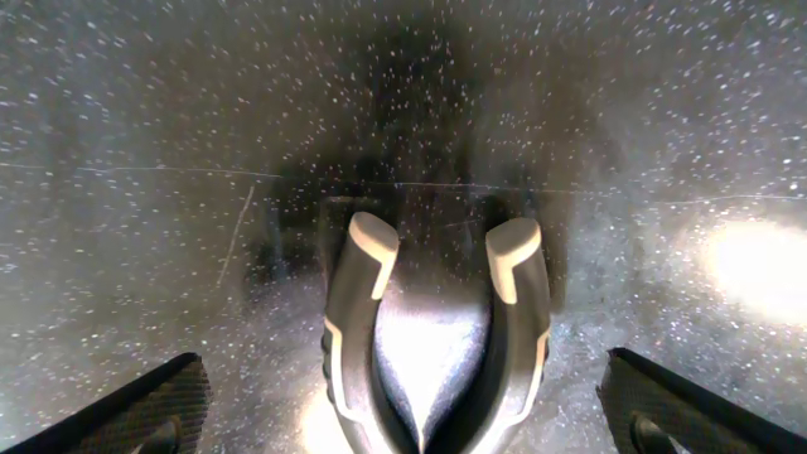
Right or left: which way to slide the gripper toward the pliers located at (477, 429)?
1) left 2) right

2

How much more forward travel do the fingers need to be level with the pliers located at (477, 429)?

0.2 inches.

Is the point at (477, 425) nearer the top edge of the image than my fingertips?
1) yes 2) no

2

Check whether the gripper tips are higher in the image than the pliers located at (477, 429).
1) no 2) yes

2

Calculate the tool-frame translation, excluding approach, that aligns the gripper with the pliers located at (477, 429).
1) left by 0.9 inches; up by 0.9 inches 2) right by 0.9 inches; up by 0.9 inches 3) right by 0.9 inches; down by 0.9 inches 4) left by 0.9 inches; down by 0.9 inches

3

